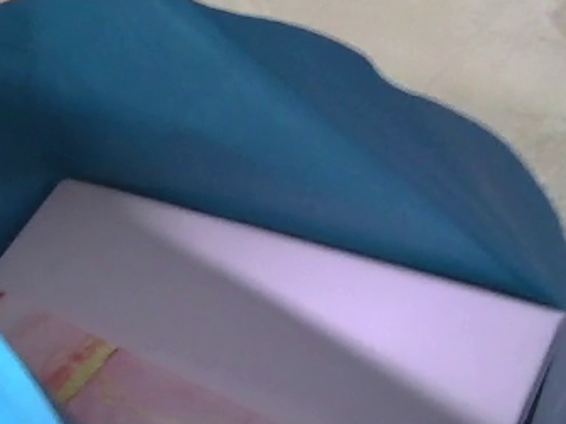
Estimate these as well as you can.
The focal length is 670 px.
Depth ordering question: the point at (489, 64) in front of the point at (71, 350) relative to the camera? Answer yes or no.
No

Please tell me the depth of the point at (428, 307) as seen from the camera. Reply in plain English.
Maybe 134 mm.

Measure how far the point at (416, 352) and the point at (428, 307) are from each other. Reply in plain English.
~10 mm

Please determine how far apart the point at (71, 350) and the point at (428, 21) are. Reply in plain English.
About 351 mm apart.

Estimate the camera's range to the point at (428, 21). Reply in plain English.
433 mm or so.

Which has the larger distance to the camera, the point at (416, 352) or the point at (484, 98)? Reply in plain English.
The point at (484, 98), I'd say.

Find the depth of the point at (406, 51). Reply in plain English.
About 423 mm from the camera.

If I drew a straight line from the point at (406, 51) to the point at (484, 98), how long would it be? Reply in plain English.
72 mm or so.

